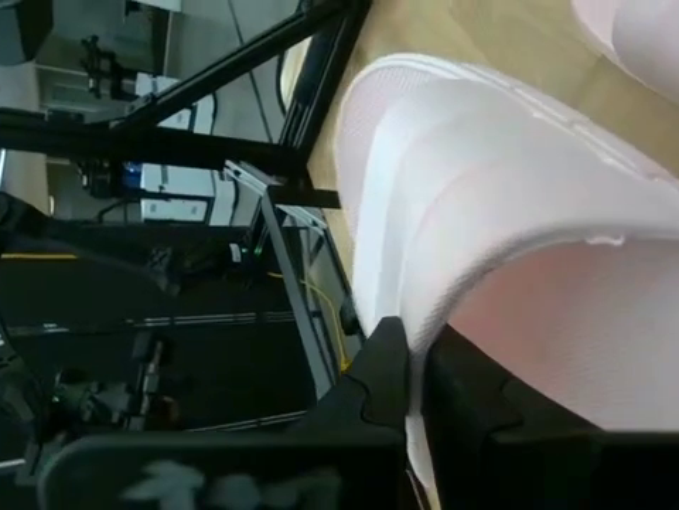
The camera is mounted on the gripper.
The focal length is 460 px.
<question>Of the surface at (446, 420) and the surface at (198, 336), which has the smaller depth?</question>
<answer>the surface at (446, 420)</answer>
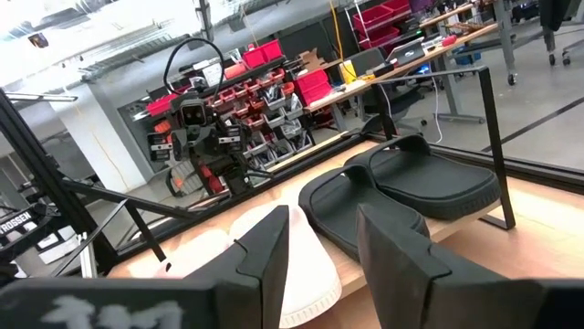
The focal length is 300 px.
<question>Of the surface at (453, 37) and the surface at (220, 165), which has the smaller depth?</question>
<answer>the surface at (220, 165)</answer>
